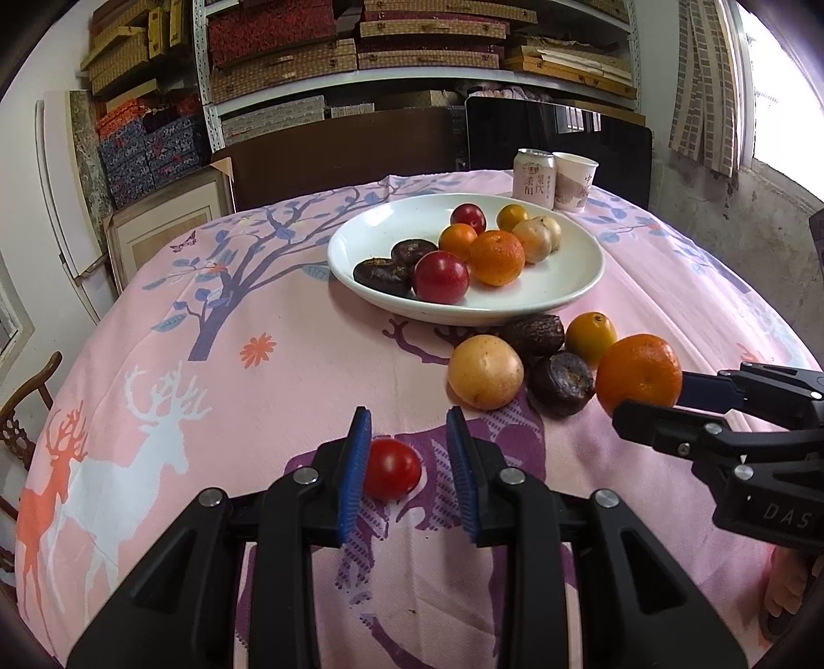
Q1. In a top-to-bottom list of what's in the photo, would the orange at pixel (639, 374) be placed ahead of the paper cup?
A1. No.

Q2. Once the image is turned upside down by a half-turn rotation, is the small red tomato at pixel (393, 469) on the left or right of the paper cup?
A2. Right.

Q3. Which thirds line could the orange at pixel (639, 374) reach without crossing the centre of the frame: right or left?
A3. Right.

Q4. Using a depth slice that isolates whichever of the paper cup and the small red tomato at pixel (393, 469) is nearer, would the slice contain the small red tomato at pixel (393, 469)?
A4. Yes.

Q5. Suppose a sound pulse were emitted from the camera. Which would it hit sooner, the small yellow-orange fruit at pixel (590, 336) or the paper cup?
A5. The small yellow-orange fruit.

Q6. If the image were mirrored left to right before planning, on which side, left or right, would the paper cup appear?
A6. Left.

